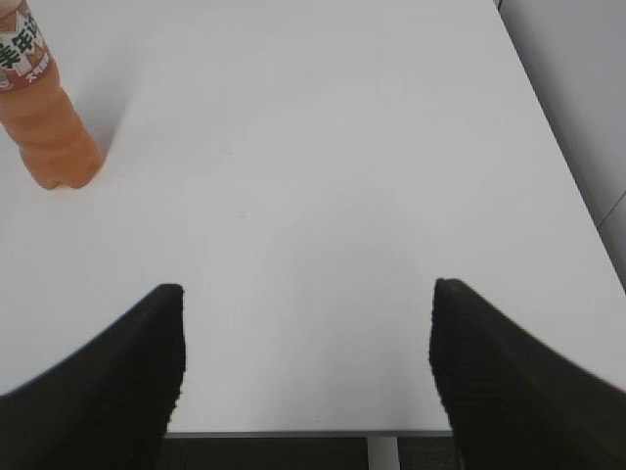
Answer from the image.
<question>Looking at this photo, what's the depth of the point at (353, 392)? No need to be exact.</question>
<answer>About 35 cm from the camera.</answer>
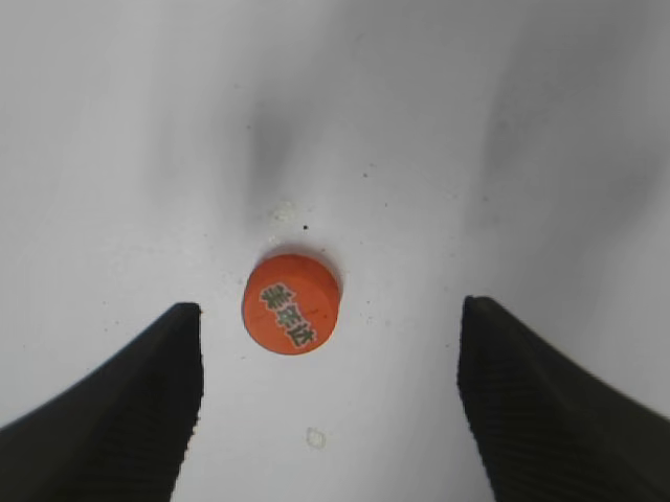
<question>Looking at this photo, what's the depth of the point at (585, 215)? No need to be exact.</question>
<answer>About 14 cm from the camera.</answer>
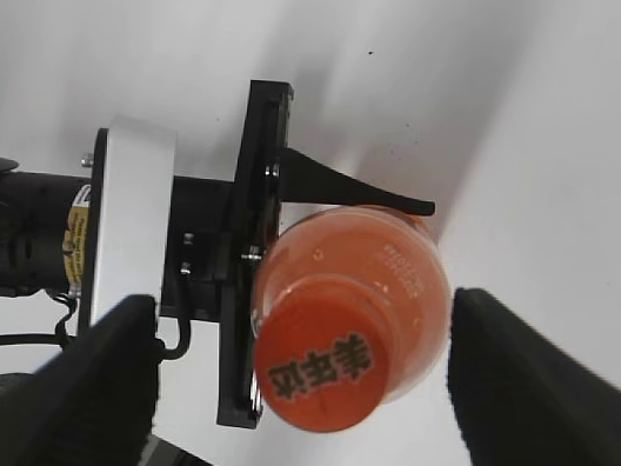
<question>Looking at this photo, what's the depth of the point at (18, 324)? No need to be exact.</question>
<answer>About 40 cm from the camera.</answer>
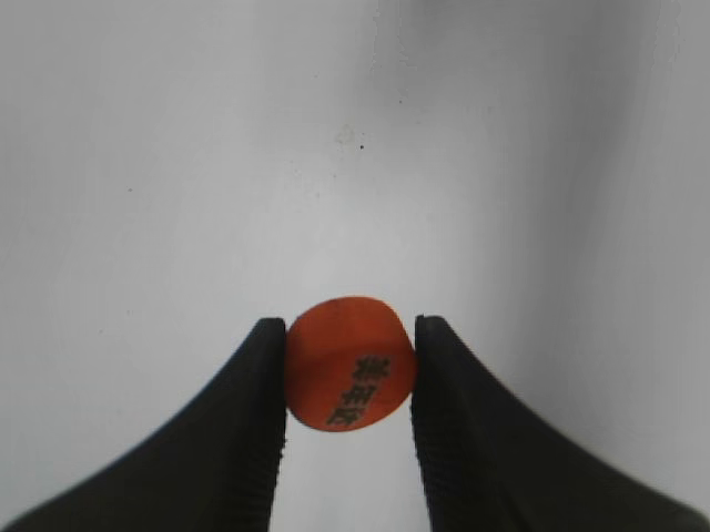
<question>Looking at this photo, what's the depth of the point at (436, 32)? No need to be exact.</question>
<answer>About 21 cm from the camera.</answer>
